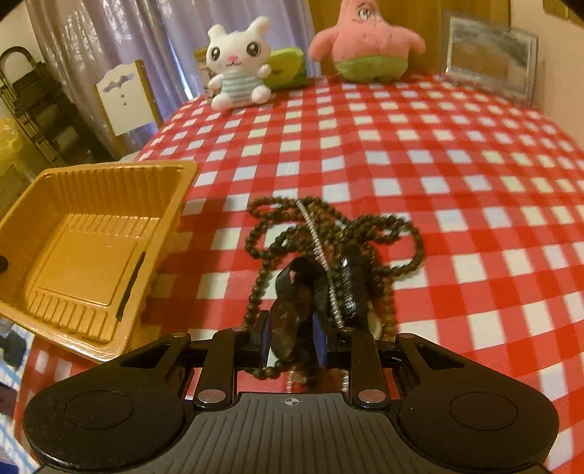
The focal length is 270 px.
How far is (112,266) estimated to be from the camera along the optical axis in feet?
0.860

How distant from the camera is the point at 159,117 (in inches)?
48.26

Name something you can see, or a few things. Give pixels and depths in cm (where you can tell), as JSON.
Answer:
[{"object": "tray", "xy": [91, 182], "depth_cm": 26.9}, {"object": "red-checked table", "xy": [438, 175], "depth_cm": 26.8}, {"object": "white rabbit plush", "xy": [237, 61], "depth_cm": 40.4}, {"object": "silver chain", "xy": [319, 248]}, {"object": "thin black strip", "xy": [129, 287]}, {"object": "pink star plush", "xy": [365, 39], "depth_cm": 38.0}]

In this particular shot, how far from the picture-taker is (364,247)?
0.218 m

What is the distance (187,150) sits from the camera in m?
0.414

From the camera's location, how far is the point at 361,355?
2.95 inches

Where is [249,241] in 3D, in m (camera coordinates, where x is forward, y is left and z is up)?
(0.254, 0.039, 0.009)

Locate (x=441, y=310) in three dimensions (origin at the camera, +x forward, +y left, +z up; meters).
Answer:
(0.176, -0.111, -0.044)

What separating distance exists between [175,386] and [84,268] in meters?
0.292

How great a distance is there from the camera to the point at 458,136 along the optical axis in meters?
0.310

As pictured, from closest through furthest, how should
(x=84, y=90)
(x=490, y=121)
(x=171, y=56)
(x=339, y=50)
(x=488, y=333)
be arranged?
1. (x=488, y=333)
2. (x=490, y=121)
3. (x=339, y=50)
4. (x=171, y=56)
5. (x=84, y=90)

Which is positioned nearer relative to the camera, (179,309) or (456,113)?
(179,309)

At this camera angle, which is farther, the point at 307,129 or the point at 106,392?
the point at 307,129

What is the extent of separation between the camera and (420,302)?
0.185 metres

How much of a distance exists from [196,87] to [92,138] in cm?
107.6

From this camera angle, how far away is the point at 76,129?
1.493 meters

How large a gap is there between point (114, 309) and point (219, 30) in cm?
52.2

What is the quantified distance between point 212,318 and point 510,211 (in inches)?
12.20
